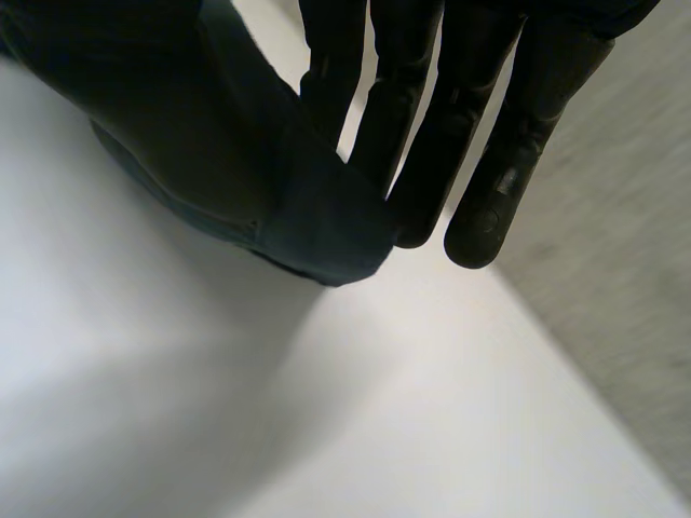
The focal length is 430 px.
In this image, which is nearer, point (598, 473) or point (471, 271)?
point (598, 473)

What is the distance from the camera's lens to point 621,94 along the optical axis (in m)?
0.519

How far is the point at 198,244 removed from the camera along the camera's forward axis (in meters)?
0.279

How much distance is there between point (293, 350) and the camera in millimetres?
271

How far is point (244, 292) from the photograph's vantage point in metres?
0.277

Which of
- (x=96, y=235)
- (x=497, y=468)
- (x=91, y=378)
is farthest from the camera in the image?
(x=497, y=468)

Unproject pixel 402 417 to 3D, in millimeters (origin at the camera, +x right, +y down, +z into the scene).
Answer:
(42, 112, 295)

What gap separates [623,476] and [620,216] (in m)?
0.302

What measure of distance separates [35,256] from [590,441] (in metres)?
0.531

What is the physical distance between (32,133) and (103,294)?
4.78 inches

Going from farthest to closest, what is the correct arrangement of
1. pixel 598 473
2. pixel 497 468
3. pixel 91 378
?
pixel 598 473, pixel 497 468, pixel 91 378

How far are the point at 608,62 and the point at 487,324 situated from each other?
14.30 inches

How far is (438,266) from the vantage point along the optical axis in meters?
0.499

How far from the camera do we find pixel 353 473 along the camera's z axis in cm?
24.0

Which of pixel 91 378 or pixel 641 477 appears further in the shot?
pixel 641 477

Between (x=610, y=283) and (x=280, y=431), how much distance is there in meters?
0.496

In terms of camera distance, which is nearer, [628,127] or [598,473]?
[598,473]

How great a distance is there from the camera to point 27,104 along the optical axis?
268 mm

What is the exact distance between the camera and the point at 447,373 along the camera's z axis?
0.364 meters

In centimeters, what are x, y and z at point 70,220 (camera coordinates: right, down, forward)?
(-14.9, -1.9, 23.3)

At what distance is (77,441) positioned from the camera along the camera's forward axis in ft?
0.555

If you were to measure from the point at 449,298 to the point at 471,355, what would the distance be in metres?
0.071

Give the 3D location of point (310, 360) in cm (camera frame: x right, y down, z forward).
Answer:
(-2.0, 6.8, 27.5)
